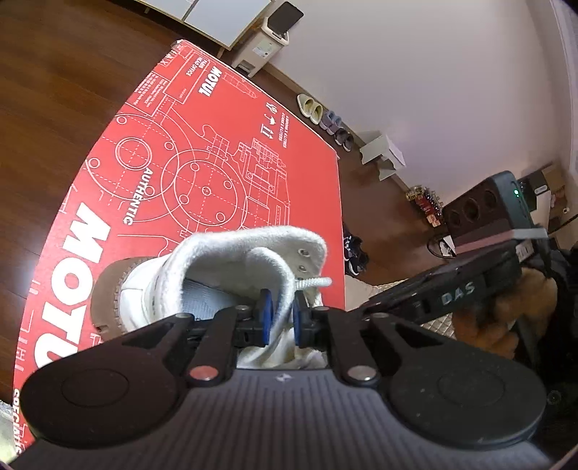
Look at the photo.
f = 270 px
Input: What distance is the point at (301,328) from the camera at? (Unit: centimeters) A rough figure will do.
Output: Approx. 10 cm.
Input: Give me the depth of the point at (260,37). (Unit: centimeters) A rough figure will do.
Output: Approx. 141 cm.
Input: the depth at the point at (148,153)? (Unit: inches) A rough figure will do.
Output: Approx. 10 in.
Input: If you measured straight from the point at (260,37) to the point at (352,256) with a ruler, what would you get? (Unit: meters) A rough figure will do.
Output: Approx. 1.49 m.
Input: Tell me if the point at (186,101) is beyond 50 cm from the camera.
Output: No.
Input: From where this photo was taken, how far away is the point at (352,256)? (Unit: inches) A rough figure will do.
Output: Approx. 60 in.
